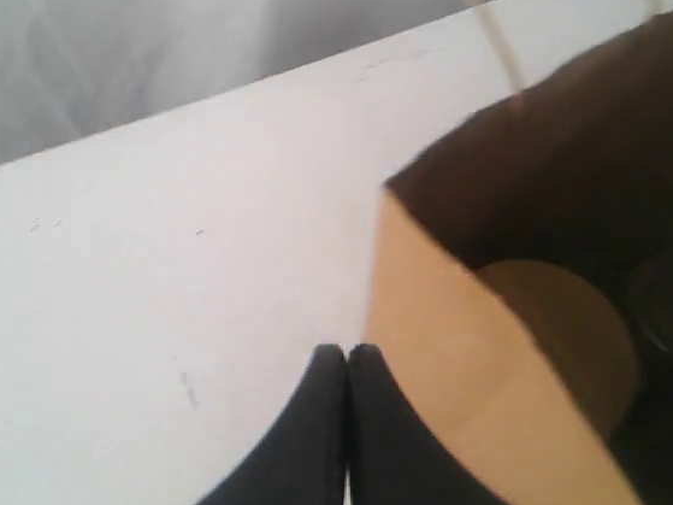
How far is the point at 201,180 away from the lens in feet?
1.740

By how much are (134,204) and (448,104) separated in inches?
12.23

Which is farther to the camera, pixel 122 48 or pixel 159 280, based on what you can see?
pixel 122 48

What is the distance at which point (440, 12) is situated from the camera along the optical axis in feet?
2.263

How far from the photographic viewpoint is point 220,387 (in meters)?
0.441

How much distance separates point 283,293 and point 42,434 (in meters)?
0.195

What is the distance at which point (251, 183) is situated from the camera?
529mm

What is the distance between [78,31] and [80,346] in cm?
30.0

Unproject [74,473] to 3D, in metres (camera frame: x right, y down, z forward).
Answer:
(-0.177, 0.149, 0.412)

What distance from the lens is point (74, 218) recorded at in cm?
50.9

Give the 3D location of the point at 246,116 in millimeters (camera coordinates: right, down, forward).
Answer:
(-87, -131, 567)

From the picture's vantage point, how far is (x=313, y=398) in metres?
0.094

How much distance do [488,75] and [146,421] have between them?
0.450 m

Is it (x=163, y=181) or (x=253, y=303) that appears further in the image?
(x=163, y=181)

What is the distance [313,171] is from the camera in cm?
53.6

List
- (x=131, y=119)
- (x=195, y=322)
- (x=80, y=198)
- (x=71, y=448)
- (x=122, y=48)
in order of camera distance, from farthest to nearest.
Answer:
(x=131, y=119)
(x=122, y=48)
(x=80, y=198)
(x=195, y=322)
(x=71, y=448)

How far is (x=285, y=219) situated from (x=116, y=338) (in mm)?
164

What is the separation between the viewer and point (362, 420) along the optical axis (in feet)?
0.291

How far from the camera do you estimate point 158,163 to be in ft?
1.767

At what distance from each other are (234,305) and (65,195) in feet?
0.611

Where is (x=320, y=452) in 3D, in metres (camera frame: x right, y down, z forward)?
(-0.002, 0.026, 0.080)

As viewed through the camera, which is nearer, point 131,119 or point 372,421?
point 372,421

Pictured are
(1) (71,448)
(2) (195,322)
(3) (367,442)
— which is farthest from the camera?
(2) (195,322)
